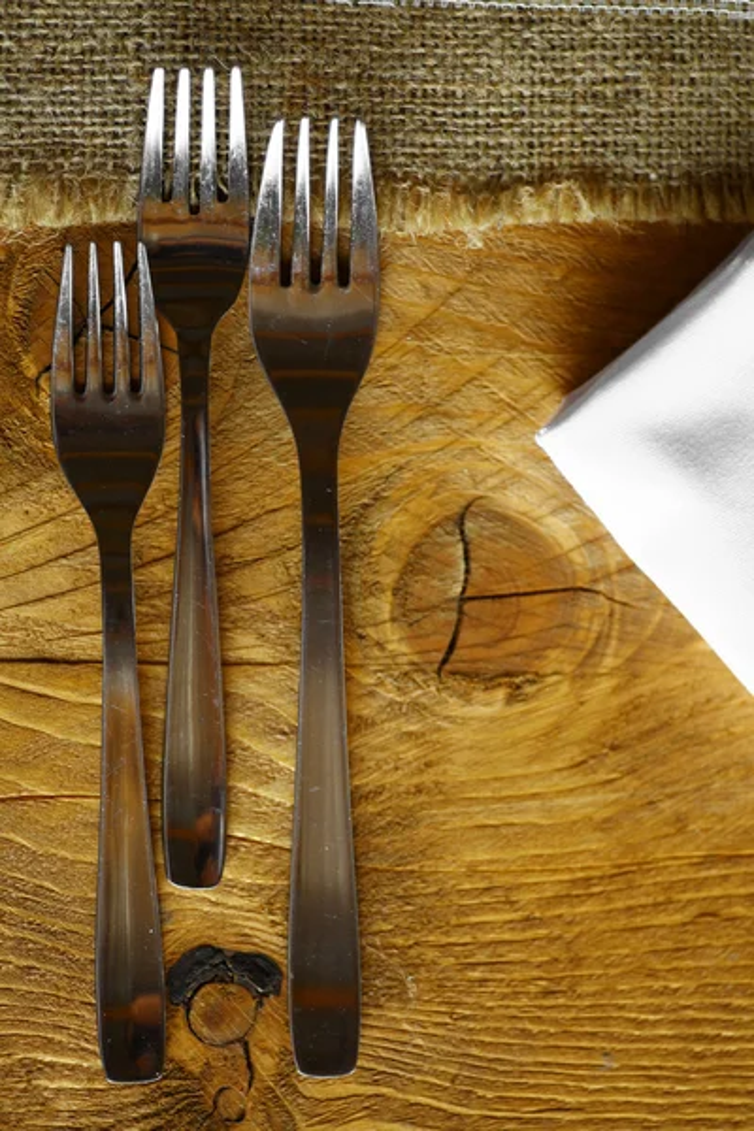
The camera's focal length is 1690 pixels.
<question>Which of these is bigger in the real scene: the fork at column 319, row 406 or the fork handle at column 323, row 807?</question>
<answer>The fork</answer>
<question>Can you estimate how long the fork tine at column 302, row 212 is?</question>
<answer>1.4 inches</answer>
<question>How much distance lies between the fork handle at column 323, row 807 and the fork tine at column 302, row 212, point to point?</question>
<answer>5.0 inches</answer>
